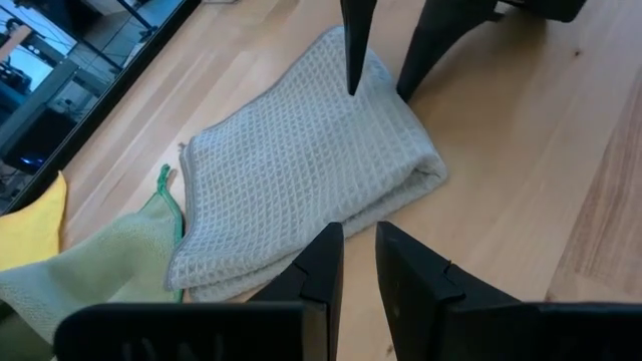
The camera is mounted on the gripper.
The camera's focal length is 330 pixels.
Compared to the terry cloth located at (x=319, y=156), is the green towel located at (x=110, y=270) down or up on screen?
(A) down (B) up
A
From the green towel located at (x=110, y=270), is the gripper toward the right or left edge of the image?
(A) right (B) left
A
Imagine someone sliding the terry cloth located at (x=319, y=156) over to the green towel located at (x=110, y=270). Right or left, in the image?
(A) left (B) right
A
